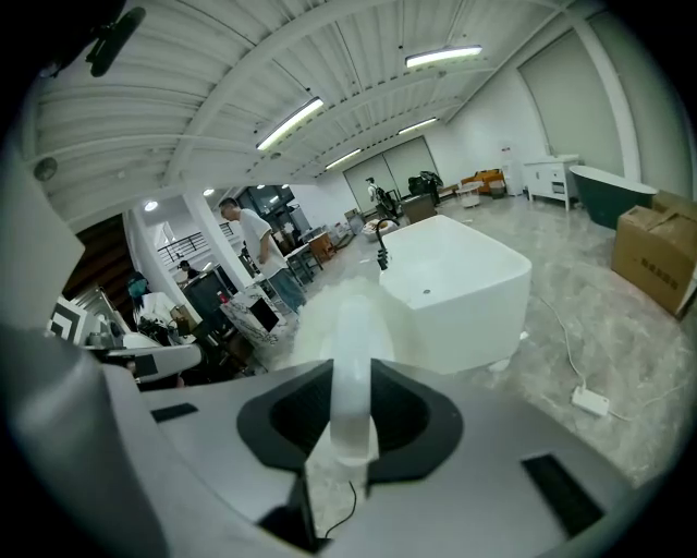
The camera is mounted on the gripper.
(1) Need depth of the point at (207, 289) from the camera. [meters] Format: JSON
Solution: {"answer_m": 2.04}
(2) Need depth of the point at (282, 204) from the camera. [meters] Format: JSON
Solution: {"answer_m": 6.91}
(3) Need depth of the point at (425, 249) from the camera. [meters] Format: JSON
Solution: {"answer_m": 1.80}
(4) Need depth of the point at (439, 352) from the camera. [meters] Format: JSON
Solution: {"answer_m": 0.76}
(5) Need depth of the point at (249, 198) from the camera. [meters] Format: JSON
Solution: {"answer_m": 7.11}
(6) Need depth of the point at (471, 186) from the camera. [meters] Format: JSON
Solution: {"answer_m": 3.53}
